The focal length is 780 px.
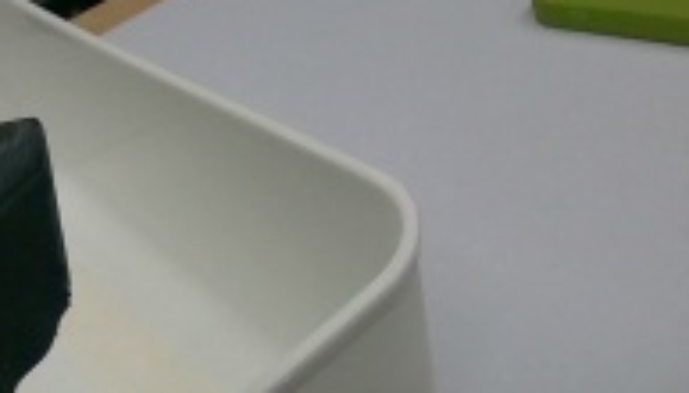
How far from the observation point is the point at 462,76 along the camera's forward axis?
0.347m

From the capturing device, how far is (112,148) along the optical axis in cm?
25.2

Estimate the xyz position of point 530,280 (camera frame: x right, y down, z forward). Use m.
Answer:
(0.059, 0.026, 0.243)

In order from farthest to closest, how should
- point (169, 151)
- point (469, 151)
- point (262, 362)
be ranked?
point (469, 151) > point (262, 362) > point (169, 151)

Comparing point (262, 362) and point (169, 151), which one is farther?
point (262, 362)

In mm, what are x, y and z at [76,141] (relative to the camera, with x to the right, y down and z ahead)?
(-95, -20, 280)

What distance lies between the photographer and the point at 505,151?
0.297m

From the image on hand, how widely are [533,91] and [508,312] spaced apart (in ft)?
0.408

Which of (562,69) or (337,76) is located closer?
(562,69)

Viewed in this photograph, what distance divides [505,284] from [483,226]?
29 millimetres

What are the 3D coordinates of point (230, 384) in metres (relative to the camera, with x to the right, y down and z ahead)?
(-0.033, 0.056, 0.233)

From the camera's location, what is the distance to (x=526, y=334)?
22.7 cm

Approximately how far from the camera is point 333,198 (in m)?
0.157

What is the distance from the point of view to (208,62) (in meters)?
0.411

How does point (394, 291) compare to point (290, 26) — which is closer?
point (394, 291)

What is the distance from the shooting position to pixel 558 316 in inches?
9.01

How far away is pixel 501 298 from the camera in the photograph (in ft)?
0.785

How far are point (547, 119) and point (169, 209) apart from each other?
0.509 feet

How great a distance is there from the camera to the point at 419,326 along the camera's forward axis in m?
0.140

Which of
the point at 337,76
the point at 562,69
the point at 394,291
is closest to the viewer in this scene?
the point at 394,291

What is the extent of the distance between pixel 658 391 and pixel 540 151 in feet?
0.372

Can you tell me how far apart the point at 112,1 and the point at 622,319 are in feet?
1.487

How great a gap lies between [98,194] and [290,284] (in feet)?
0.434
